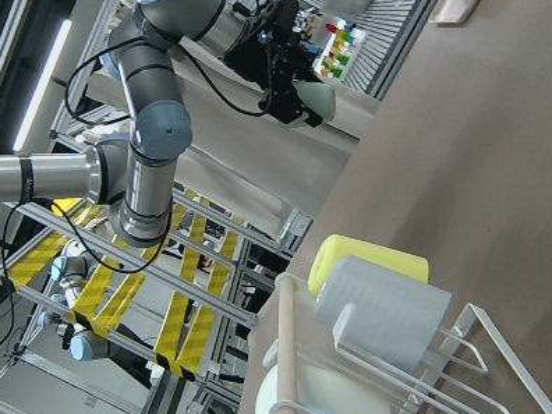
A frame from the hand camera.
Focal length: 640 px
1. Work out how far point 515,243 is from point 2,67. (Unit: centimetres)
About 141.3 cm
2. Who's farther from the camera here, point 515,243 or point 425,103?
Point 425,103
3. Calculate the distance from point 476,18 to point 293,222. (Unit: centimetres)
About 130.3 cm
4. What's the distance from my viewpoint to point 250,134? (Unit: centimetres)
About 221.3 cm
5. How far is point 293,222 from me, looking through this camera? (Unit: centimetres)
About 234.2 cm
6. How far is point 476,18 from me, looking through this camera? (Unit: centimetres)
About 113.0 cm
